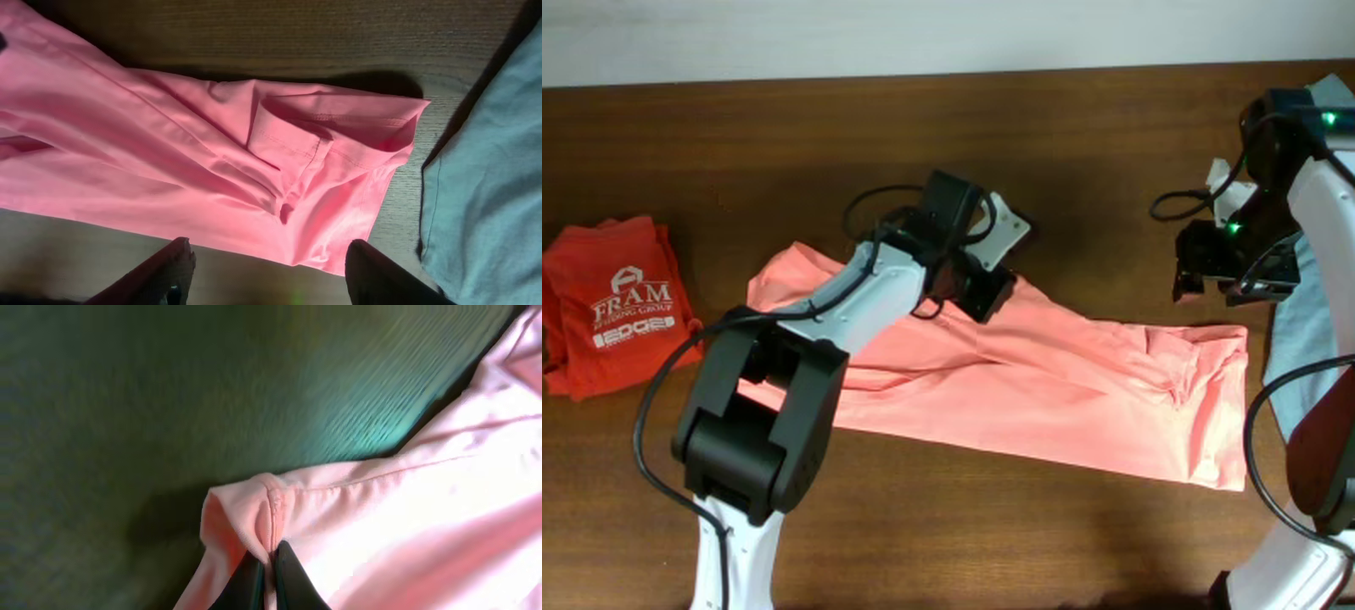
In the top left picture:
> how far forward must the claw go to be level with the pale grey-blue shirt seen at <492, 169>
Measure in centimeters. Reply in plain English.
Along where the gripper points, the separation between its tips and the pale grey-blue shirt seen at <492, 169> is 11.0 centimeters.
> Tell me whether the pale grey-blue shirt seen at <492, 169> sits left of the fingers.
No.
